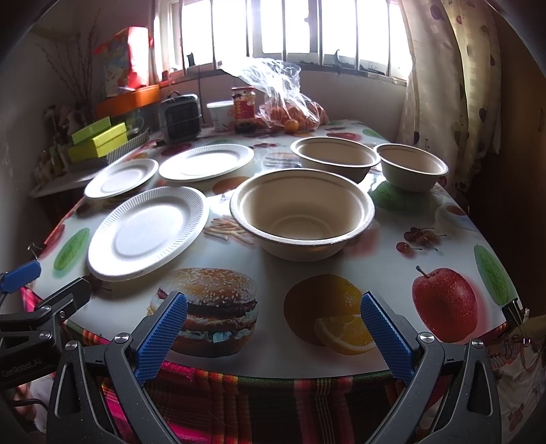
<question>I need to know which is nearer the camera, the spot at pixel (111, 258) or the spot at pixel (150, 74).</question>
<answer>The spot at pixel (111, 258)</answer>
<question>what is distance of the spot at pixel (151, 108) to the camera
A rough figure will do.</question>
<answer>66 centimeters</answer>
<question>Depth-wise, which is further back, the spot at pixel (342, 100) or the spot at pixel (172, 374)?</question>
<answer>The spot at pixel (342, 100)</answer>
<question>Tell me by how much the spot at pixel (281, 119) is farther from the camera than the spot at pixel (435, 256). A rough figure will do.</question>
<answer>34 centimeters</answer>
